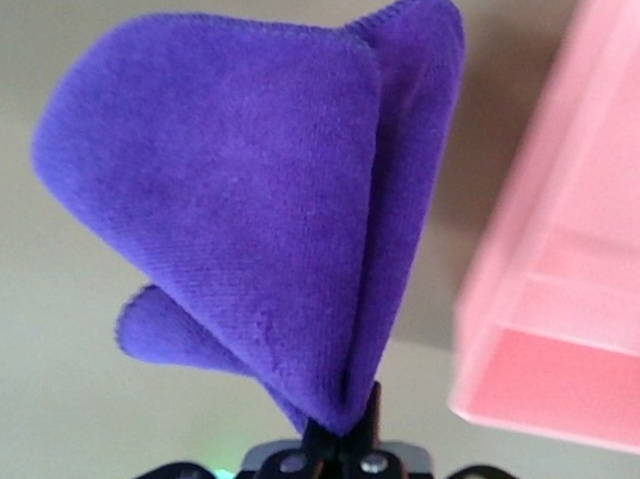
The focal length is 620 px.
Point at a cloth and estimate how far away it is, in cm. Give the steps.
Position in the image: (252, 159)
Opposite edges: (43, 116), (421, 225)
Size in pixels = sqrt((421 - 43)^2 + (225 - 116)^2) = 393 px
True size: about 9.7 cm
Distance from the camera = focal length * true size / size in pixels = 620 * 9.7 / 393 = 15.3 cm
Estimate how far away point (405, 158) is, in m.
0.15
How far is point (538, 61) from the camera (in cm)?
40.8
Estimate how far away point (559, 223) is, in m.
0.47
